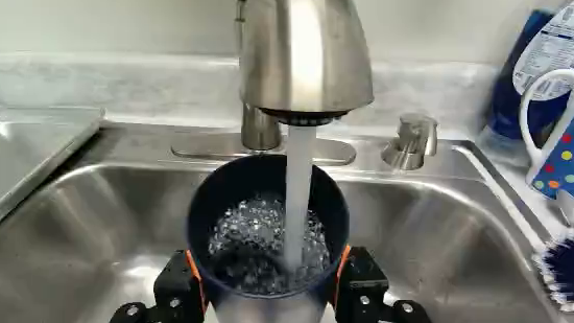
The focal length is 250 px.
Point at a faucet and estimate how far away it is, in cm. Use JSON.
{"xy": [405, 152], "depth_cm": 32.1}
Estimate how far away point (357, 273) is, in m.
0.123
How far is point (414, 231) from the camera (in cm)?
33.5
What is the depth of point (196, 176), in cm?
34.1
